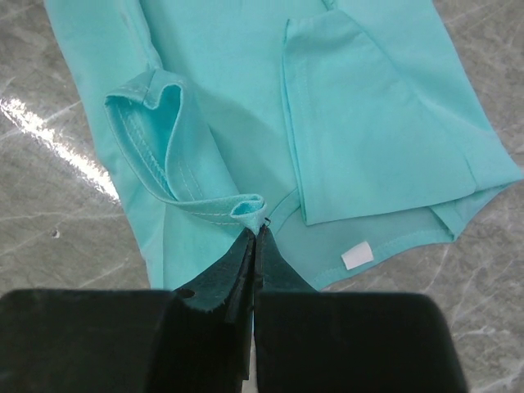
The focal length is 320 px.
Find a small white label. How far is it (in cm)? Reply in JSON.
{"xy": [357, 255], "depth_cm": 26.9}
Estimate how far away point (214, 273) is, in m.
0.091
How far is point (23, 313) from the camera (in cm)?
3.2
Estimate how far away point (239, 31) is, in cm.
24.5
